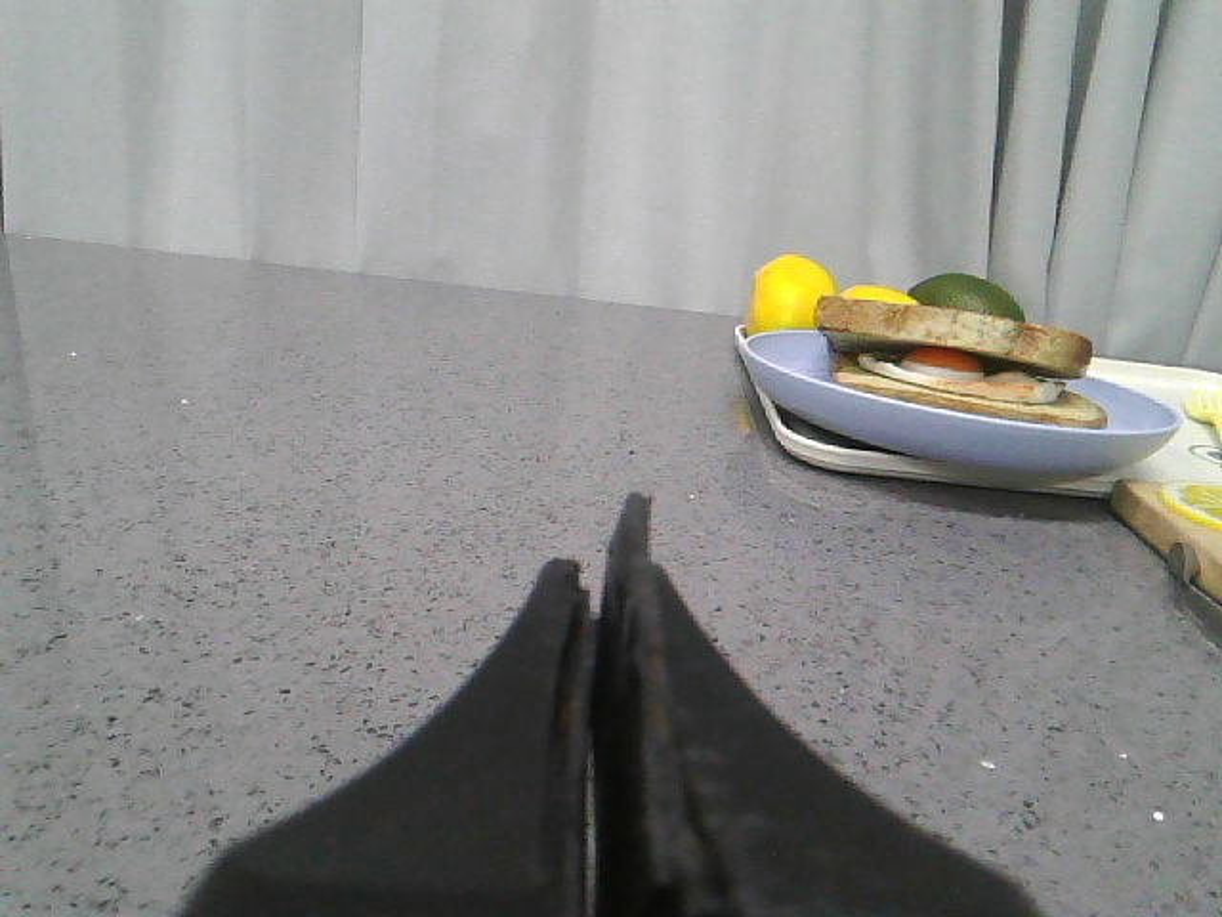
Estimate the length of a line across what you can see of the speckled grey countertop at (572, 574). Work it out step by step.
Actual size: about 42.2 cm
Edge pixels: (42, 574), (1163, 574)
Size in the image = 1163 - 42 = 1121 px
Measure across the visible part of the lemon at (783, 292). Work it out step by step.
Actual size: about 5.8 cm
Edge pixels: (751, 297), (836, 286)
Size in the image = sqrt((836 - 751)^2 + (297 - 286)^2) = 86 px
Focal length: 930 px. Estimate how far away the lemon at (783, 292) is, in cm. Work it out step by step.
Distance from the camera = focal length * actual size / size in the image = 930 * 5.8 / 86 = 62.7 cm
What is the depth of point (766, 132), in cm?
74.1
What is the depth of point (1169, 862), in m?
0.23
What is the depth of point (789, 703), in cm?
27.9
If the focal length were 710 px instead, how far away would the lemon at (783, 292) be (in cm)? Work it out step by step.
Distance from the camera = focal length * actual size / size in the image = 710 * 5.8 / 86 = 47.9 cm
